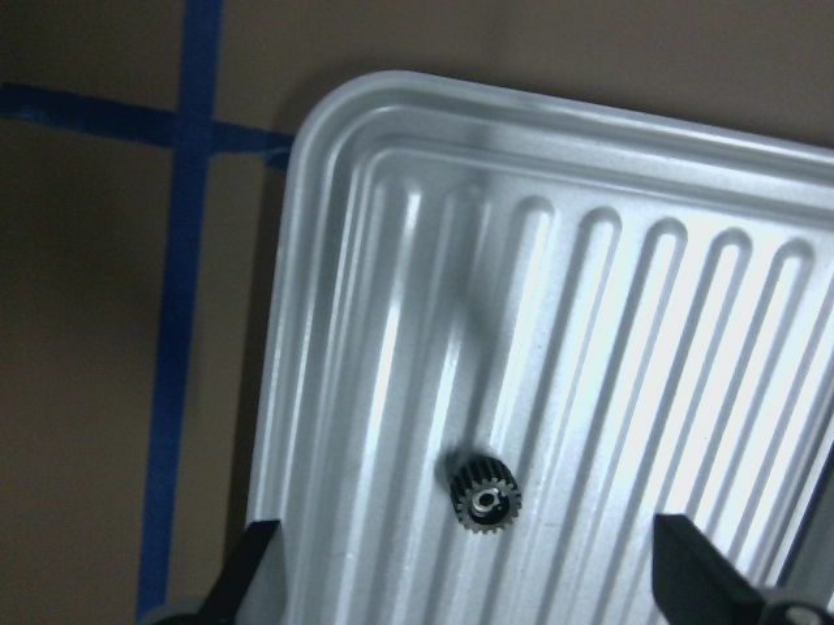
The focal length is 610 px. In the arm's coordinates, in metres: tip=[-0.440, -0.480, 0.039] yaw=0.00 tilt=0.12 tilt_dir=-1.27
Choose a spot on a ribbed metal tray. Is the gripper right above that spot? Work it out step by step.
Ribbed metal tray: at (392, 259)
Going straight down, the gripper lands at: (454, 476)
Offset right in the picture ≈ -0.017 m
Offset up in the picture ≈ 0.068 m
Picture right, in the arm's axes = (cos(yaw), sin(yaw)) = (cos(0.00), sin(0.00)) = (1.000, 0.000)
Picture up, in the arm's axes = (-sin(yaw), cos(yaw)) = (0.000, 1.000)
Move = offset right * picture right + offset up * picture up = -0.017 * (1.000, 0.000) + 0.068 * (0.000, 1.000) = (-0.017, 0.068) m
New position = tip + move = (-0.440, -0.480) + (-0.017, 0.068) = (-0.457, -0.412) m
Length of the move = sqrt((-0.017)^2 + 0.068^2) = 0.070 m
Lined up (within 0.02 m)? 0.070 >= 0.02, so no
